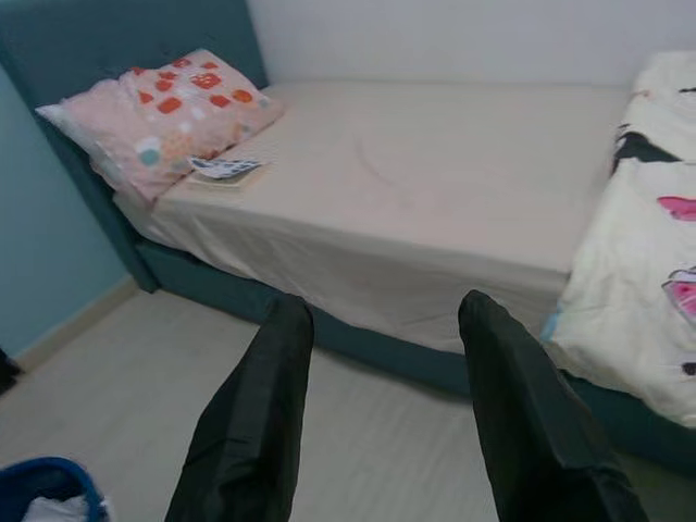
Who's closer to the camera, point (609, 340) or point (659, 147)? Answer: point (609, 340)
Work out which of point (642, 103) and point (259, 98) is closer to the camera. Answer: point (642, 103)
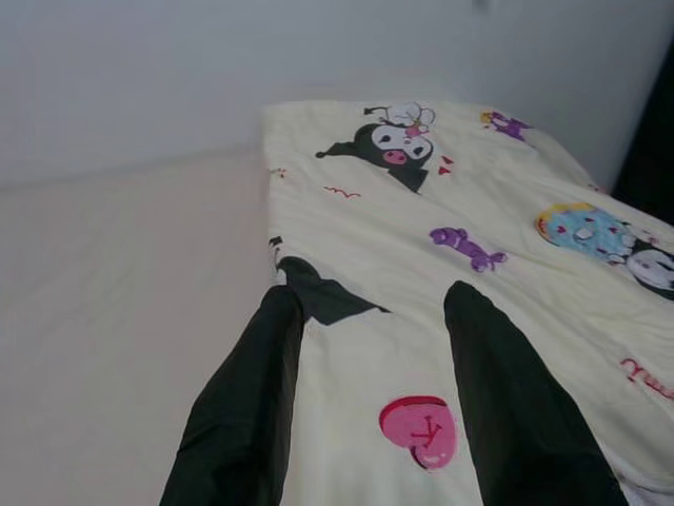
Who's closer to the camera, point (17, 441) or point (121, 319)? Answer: point (17, 441)
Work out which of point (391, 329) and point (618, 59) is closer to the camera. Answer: point (391, 329)
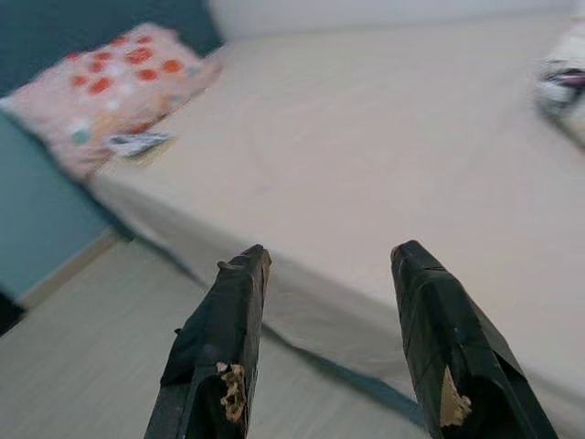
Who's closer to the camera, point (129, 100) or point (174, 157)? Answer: point (174, 157)
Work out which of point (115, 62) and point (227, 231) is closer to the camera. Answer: point (227, 231)
